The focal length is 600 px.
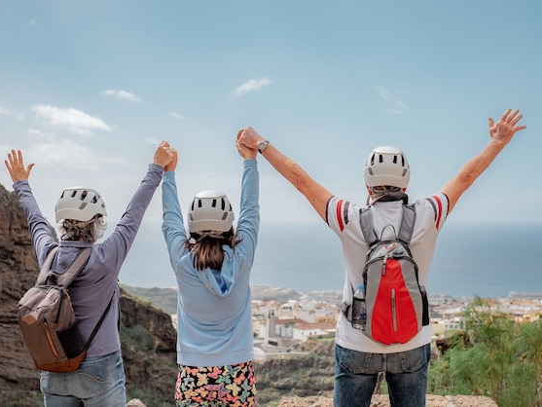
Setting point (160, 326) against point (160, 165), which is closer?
point (160, 165)

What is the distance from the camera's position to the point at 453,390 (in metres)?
6.26

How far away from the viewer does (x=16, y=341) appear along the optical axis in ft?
77.2

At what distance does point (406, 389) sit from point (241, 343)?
2.39 ft

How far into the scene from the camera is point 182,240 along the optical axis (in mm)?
2654

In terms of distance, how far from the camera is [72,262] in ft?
8.63

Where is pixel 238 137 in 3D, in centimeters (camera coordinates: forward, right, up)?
(301, -16, 33)

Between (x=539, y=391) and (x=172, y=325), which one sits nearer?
(x=539, y=391)

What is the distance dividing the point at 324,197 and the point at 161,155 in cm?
96

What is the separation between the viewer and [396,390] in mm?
2598

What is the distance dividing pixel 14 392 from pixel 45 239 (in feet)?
70.1

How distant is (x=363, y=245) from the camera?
248cm

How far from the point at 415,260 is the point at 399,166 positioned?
0.40 meters

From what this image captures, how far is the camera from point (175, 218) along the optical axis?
9.18 ft

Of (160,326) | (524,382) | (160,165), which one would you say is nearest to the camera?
(160,165)

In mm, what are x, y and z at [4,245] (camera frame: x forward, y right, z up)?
(23726, -10473, -1663)

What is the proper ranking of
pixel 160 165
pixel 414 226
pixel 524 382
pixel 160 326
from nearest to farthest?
1. pixel 414 226
2. pixel 160 165
3. pixel 524 382
4. pixel 160 326

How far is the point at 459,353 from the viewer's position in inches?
240

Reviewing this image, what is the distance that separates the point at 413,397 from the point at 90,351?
1.40 metres

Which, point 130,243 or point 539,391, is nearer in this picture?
point 130,243

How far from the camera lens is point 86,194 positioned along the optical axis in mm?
2724

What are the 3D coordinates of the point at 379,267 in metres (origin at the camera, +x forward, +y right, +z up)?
(2.37, 0.43, -0.25)

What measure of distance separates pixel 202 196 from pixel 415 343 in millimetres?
1082
